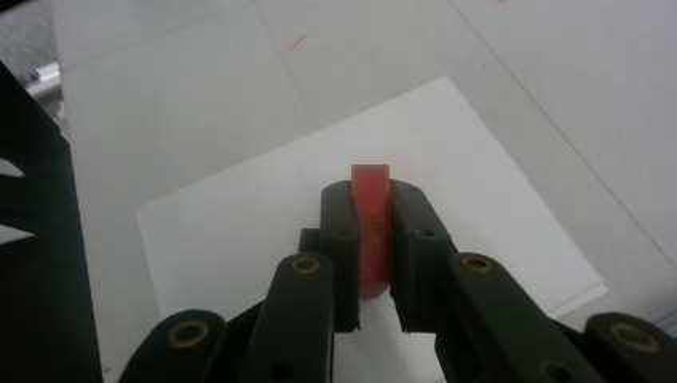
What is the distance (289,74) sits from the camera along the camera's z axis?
16.7cm

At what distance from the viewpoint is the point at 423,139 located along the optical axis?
14.8 centimetres

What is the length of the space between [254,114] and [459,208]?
0.322ft

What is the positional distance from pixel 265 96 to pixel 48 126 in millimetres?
284

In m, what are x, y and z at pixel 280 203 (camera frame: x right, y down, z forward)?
(-0.023, 0.005, 0.142)

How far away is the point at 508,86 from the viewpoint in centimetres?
15.6

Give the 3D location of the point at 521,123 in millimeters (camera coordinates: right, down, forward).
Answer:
(79, -29, 148)

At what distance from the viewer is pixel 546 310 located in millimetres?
119

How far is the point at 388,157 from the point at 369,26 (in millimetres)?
75

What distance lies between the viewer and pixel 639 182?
0.442 ft

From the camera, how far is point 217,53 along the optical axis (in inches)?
6.87

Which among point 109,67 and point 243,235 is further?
point 109,67

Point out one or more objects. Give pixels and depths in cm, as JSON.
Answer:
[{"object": "small red block", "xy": [371, 177], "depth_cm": 10.4}]

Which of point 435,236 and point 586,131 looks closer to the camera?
point 435,236

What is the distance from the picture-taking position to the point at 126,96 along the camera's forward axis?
168 mm

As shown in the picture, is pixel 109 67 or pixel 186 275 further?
pixel 109 67

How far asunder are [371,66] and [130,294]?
0.142 metres

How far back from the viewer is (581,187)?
13.5 centimetres
